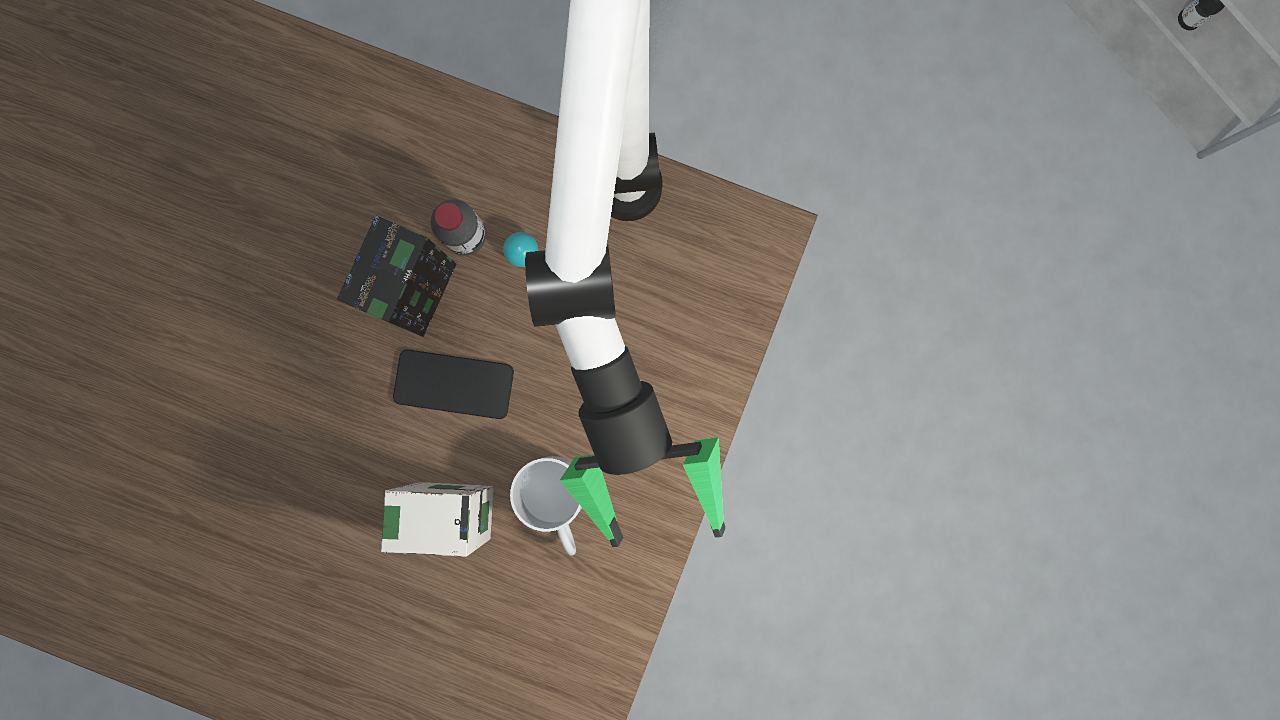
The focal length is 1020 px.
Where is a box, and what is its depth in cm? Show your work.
Position in the image: (437, 518)
Edge pixels: (435, 554), (439, 483)
Apparent span = √((439 - 435)² + (554 - 483)²) = 71 px
Actual span ≈ 7.8 cm
Depth = focal length × actual span / apparent span = 1020 × 7.8 / 71 = 112.1 cm
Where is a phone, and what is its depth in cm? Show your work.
Position in the image: (453, 384)
Edge pixels: (396, 375), (510, 392)
Apparent span = √((510 - 396)² + (392 - 375)²) = 115 px
Actual span ≈ 14.4 cm
Depth = focal length × actual span / apparent span = 1020 × 14.4 / 115 = 127.7 cm
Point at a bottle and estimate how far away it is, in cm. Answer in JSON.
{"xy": [458, 227], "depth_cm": 118.0}
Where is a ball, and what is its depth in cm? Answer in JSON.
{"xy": [518, 248], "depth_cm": 123.6}
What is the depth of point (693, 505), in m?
1.258
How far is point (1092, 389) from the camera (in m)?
2.035
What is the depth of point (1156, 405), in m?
2.033
